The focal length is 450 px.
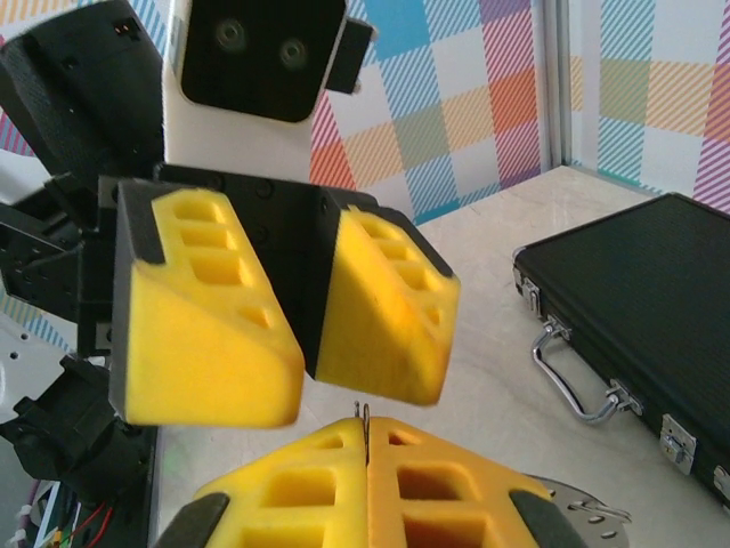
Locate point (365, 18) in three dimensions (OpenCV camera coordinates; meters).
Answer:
(0.008, -0.361, 0.626)

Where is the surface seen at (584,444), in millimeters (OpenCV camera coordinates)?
(184, 138, 364)

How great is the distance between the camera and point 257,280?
93 mm

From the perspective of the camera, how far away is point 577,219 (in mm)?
629

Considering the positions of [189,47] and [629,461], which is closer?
[189,47]

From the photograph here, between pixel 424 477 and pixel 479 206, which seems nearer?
pixel 424 477

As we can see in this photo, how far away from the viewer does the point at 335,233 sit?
0.14m

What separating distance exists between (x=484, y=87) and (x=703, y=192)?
1.150 ft

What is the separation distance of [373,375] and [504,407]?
0.34 metres

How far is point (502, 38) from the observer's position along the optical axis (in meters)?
0.70

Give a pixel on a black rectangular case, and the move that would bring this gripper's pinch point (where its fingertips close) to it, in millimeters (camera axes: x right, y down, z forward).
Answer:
(645,303), offset (246, -11, 292)

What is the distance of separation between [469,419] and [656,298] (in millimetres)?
194

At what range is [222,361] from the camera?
0.266 ft

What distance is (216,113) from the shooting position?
13.2cm

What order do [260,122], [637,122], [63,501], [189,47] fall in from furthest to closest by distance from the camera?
[637,122] > [63,501] > [260,122] > [189,47]

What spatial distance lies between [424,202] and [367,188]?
0.369ft

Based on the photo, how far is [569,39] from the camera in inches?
27.73

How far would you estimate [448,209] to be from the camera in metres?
0.82
